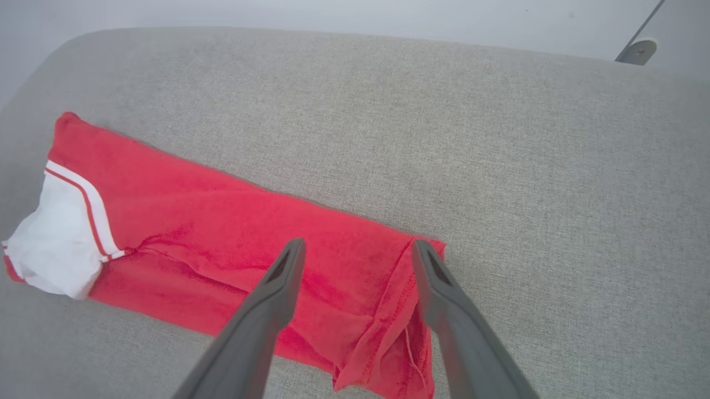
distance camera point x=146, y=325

Its depth is about 232 mm.

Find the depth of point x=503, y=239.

I'd estimate 214 mm.

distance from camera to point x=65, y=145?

Approximately 280 mm.

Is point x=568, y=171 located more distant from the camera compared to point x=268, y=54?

nope

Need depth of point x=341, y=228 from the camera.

It's roughly 208 mm from the lens.

